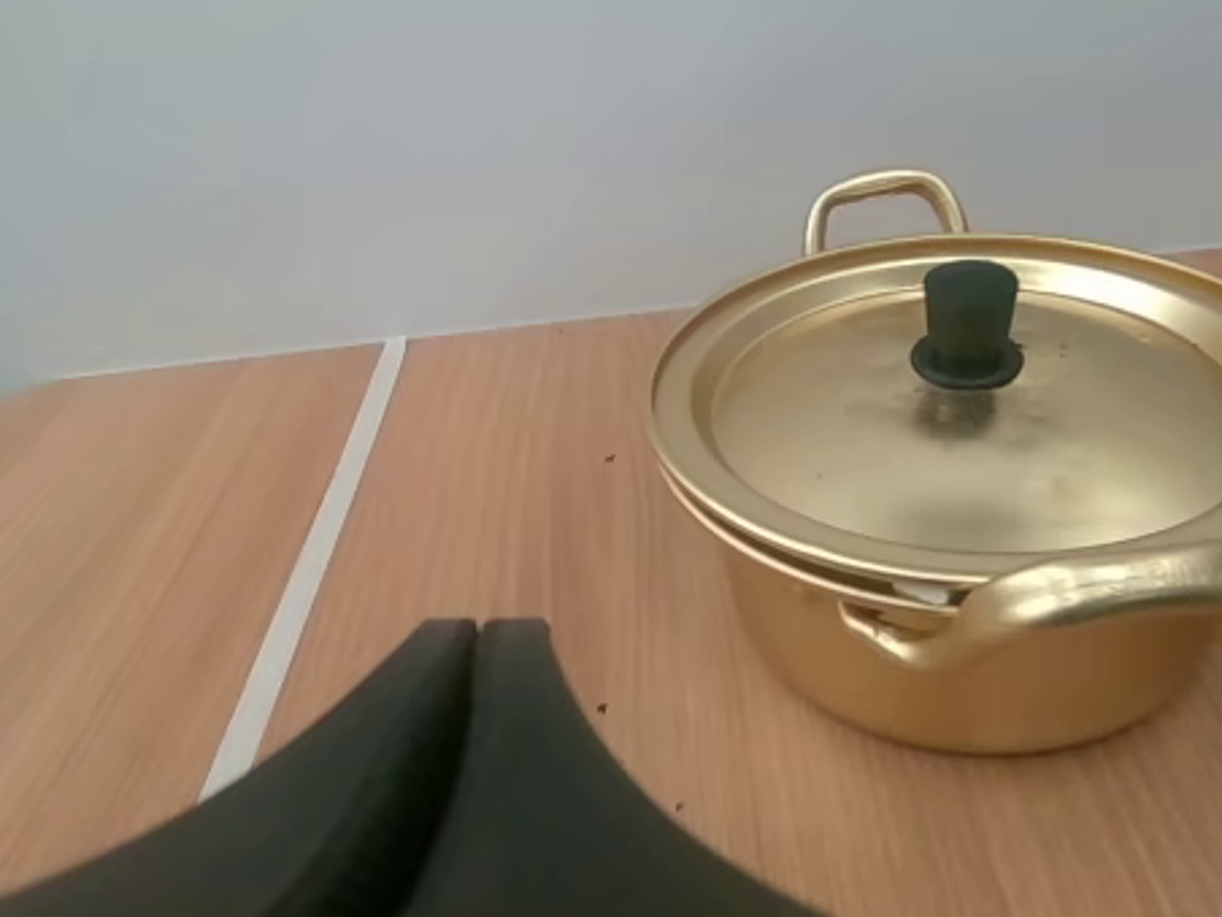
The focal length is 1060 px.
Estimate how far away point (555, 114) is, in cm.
44.9
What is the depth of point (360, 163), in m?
0.464
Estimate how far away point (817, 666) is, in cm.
26.2
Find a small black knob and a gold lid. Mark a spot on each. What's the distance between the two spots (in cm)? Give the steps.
Small black knob: pixel (966, 353), depth ≈ 26.3 cm
Gold lid: pixel (1169, 415), depth ≈ 25.3 cm
Difference in the image plane ≈ 4.9 cm
Depth difference = 26.3 − 25.3 = 1.0 cm
Straight-line distance = √(difference in the image plane² + depth difference²) = √(4.9² + 1.0²) = 5.0 cm
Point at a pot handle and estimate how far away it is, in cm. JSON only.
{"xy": [1207, 585], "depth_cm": 18.1}
